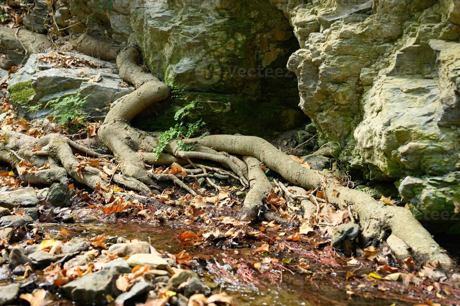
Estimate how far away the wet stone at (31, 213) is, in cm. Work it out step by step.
Edges: (24, 213), (38, 213)
Actual size ~ 18.5 cm
Size in the image = 38 - 24 = 14 px
Focal length ~ 340 px
Distance = focal length * actual size / size in the image = 340 * 18.5 / 14 = 449.3 cm
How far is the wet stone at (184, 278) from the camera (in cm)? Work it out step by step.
Edges: (168, 284), (194, 272)
Actual size ~ 20.6 cm
Size in the image = sqrt((194 - 168)**2 + (284 - 272)**2) = 29 px
Distance = focal length * actual size / size in the image = 340 * 20.6 / 29 = 241.5 cm
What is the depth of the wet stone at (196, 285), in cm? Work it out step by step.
Edges: (177, 288), (209, 288)
Actual size ~ 23.0 cm
Size in the image = 209 - 177 = 32 px
Distance = focal length * actual size / size in the image = 340 * 23.0 / 32 = 244.4 cm
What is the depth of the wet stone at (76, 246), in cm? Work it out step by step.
Edges: (61, 249), (89, 244)
Actual size ~ 25.7 cm
Size in the image = sqrt((89 - 61)**2 + (249 - 244)**2) = 28 px
Distance = focal length * actual size / size in the image = 340 * 25.7 / 28 = 312.1 cm
